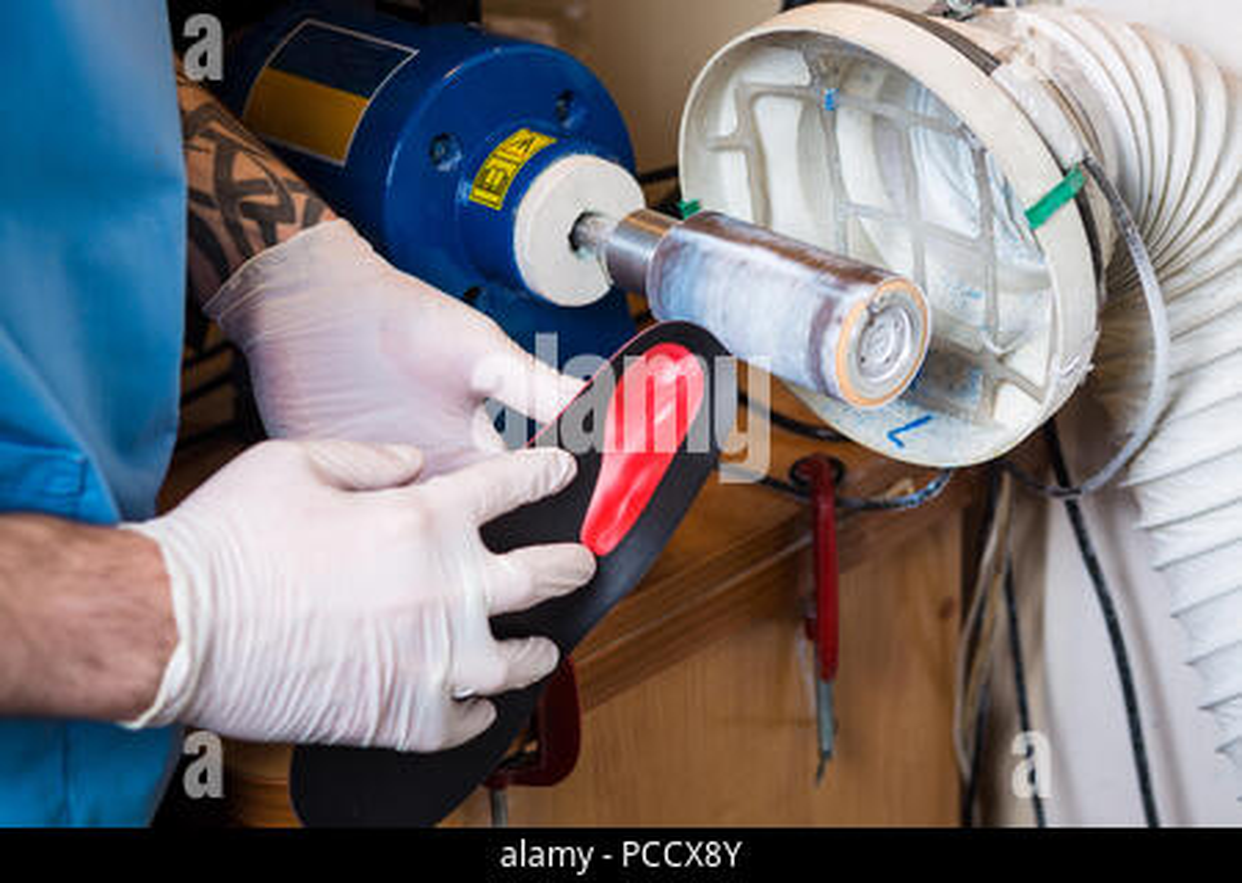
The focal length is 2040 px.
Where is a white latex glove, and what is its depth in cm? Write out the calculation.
Position in the image: (354, 597)
Opposite edges: (178, 619), (592, 558)
Size in the image = √((592 − 178)² + (619 − 558)²) = 418 px
Real size ≈ 17.5 cm
Distance = focal length × real size ÷ size in the image = 2040 × 17.5 ÷ 418 = 85.4 cm
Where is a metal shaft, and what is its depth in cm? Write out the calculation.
Position in the image: (771, 299)
Opposite edges: (578, 224), (923, 357)
Size in the image = √((923 − 578)² + (357 − 224)²) = 370 px
Real size ≈ 16.5 cm
Distance = focal length × real size ÷ size in the image = 2040 × 16.5 ÷ 370 = 91.0 cm
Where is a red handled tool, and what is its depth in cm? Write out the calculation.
Position in the image: (823, 597)
Opposite edges: (821, 456), (821, 779)
Size in the image = 779 − 456 = 323 px
Real size ≈ 17.4 cm
Distance = focal length × real size ÷ size in the image = 2040 × 17.4 ÷ 323 = 109.9 cm
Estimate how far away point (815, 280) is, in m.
0.896
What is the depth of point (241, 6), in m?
1.191
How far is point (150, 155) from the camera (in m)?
0.912
